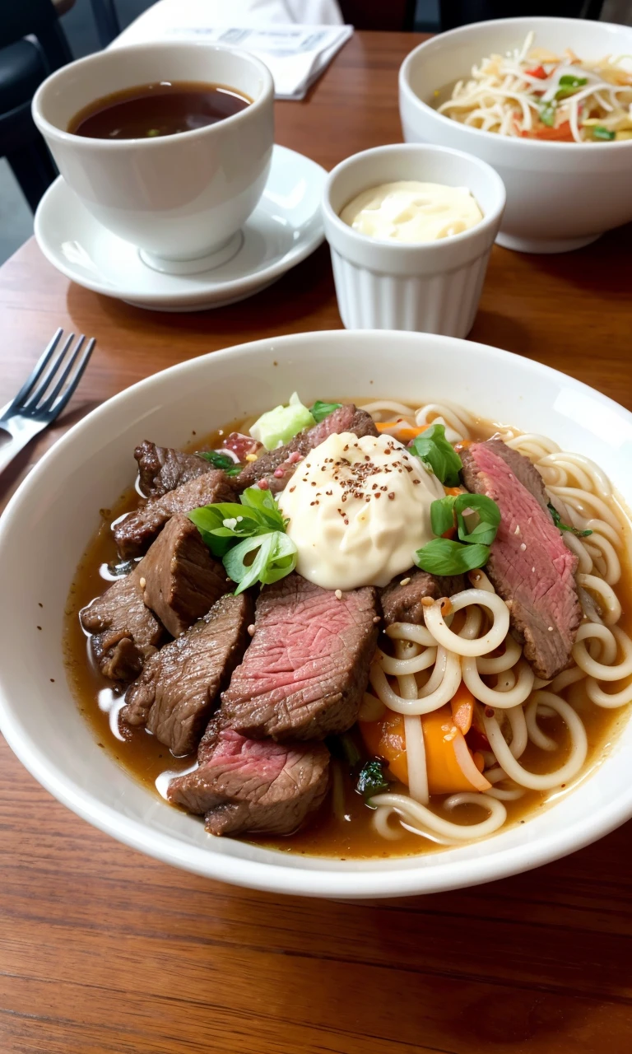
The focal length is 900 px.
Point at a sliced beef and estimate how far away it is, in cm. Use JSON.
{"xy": [527, 557], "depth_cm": 30.9}
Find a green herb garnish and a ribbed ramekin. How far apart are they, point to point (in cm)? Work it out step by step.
Green herb garnish: pixel (248, 538), depth ~ 30.6 cm
Ribbed ramekin: pixel (402, 266), depth ~ 37.9 cm
Gap across the image ~ 12.8 cm
Depth gap = 37.9 - 30.6 = 7.3 cm
Total distance = sqrt(gap across the image**2 + depth gap**2) = sqrt(12.8**2 + 7.3**2) = 14.7 cm
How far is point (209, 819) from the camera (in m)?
0.269
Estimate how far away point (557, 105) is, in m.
0.463
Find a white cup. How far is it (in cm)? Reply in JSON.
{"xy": [169, 169], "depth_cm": 39.7}
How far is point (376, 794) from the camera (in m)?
0.291
